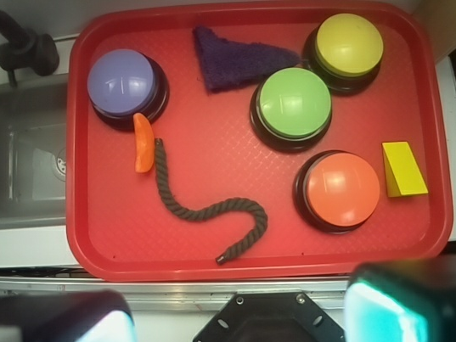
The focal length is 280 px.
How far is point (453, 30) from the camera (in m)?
0.277
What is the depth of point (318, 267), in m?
0.284
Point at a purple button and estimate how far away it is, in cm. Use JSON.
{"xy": [124, 81], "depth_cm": 27.3}
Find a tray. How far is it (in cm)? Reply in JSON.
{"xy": [112, 255], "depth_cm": 29.2}
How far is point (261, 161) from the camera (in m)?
0.298
